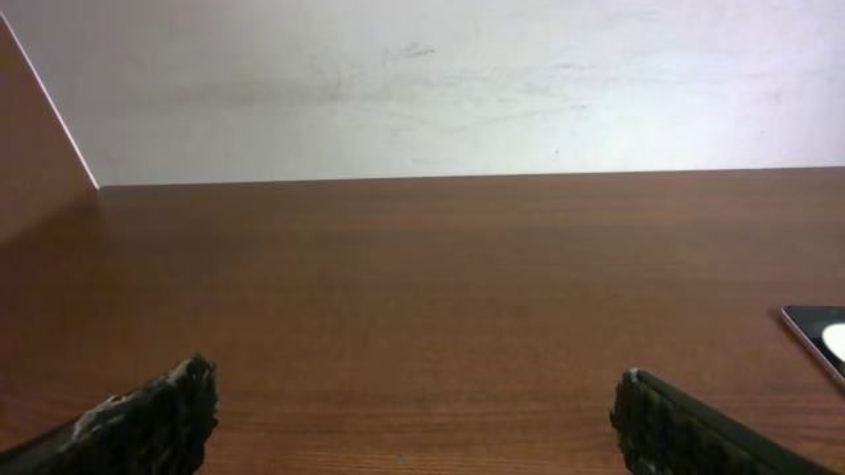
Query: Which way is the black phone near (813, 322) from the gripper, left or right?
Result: right
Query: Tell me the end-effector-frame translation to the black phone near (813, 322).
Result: Right 30.6cm, down 13.3cm, forward 19.9cm.
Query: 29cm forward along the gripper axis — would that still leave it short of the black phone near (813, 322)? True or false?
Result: False.
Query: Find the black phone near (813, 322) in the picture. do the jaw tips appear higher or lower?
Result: Lower.
